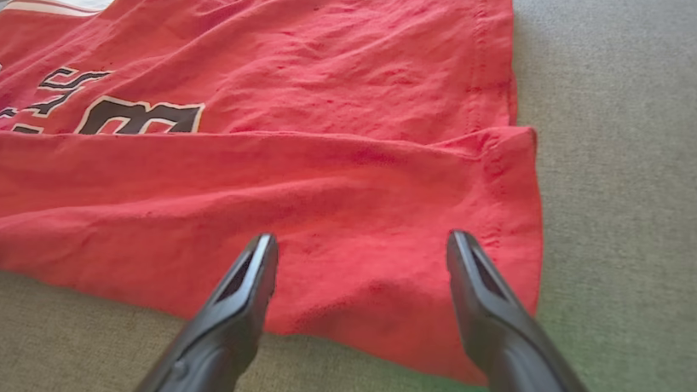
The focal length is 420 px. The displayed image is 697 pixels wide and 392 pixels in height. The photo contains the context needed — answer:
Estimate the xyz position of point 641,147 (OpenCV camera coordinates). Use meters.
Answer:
(0.118, -0.019, 0.166)

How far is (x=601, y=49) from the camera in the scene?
0.21 meters

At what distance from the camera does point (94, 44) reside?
276 mm

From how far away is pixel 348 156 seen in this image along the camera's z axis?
0.16m

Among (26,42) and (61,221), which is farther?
(26,42)

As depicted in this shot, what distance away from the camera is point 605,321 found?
13.4 cm

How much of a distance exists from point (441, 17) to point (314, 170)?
11.1 centimetres

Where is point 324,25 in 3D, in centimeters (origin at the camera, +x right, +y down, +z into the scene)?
(-1.4, -9.8, 24.1)

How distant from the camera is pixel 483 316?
0.08 metres

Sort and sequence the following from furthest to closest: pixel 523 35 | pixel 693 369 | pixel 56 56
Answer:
pixel 56 56 → pixel 523 35 → pixel 693 369

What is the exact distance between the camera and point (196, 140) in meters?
0.18

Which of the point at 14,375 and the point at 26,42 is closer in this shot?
the point at 14,375

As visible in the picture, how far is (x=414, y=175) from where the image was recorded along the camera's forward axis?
0.15 m

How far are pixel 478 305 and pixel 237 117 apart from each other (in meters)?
0.15

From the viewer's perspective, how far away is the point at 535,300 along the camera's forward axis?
0.11 meters

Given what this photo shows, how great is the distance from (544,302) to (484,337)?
7.2 centimetres

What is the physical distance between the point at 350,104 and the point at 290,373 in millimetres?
115

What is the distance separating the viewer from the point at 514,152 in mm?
140

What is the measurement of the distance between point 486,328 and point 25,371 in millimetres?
177

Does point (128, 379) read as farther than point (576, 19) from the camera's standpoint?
No

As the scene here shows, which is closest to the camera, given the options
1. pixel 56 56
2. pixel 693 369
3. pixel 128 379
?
pixel 693 369

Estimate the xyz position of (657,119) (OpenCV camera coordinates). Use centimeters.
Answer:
(13.0, -3.2, 17.3)

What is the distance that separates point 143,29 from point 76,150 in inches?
4.73
